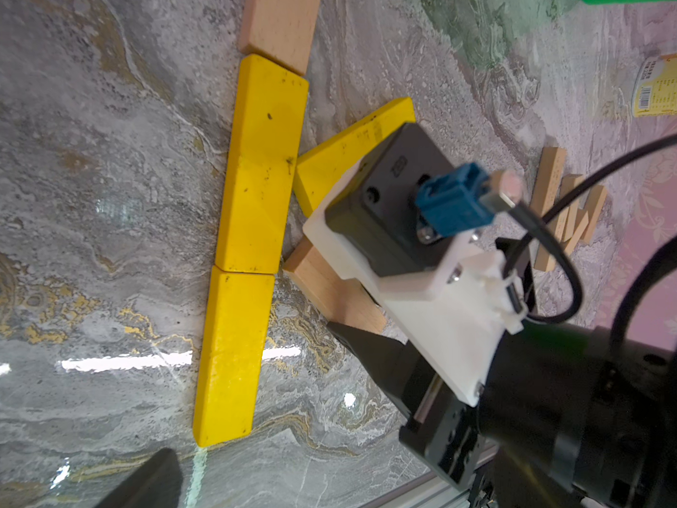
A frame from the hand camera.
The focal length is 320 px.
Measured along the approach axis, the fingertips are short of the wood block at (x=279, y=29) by 0.111 m.
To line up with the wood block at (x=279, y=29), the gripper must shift left.
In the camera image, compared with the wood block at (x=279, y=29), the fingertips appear lower.
